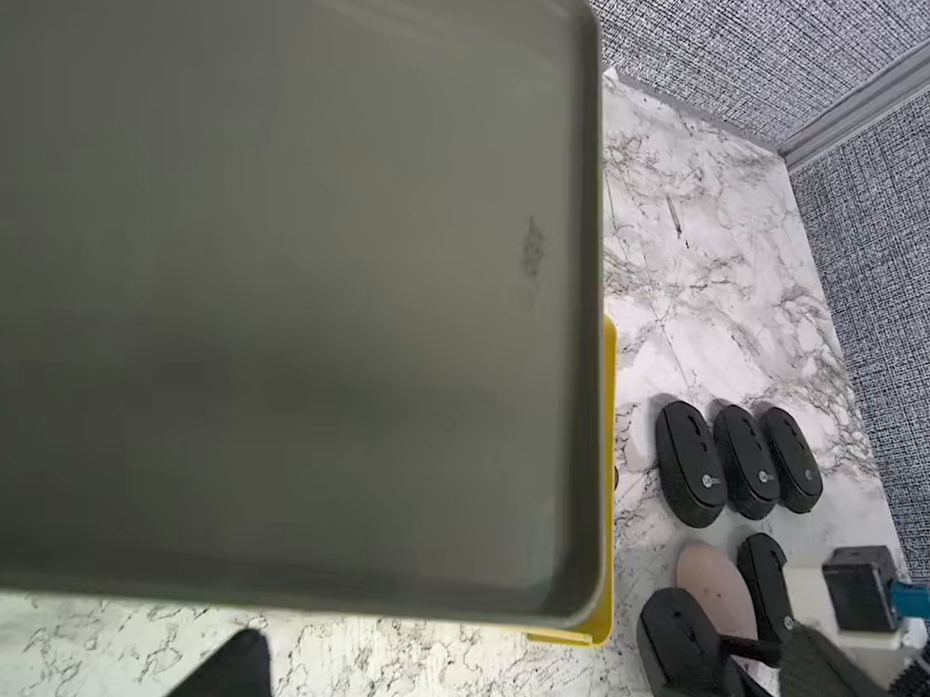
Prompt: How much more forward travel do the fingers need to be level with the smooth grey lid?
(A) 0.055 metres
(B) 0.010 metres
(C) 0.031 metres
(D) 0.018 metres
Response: A

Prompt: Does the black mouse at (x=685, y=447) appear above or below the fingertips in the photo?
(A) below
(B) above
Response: B

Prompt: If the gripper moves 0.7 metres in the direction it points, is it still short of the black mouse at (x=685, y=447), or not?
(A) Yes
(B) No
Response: B

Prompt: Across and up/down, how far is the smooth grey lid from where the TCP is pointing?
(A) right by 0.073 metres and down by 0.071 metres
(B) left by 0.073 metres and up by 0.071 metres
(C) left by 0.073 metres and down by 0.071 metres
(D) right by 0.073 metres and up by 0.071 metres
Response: B

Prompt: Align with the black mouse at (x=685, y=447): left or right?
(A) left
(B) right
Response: B

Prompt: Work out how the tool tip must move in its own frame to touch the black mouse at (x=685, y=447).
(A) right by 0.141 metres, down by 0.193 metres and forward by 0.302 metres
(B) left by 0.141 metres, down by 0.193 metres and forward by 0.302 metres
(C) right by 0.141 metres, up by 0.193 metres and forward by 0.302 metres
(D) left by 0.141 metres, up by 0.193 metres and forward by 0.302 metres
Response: A

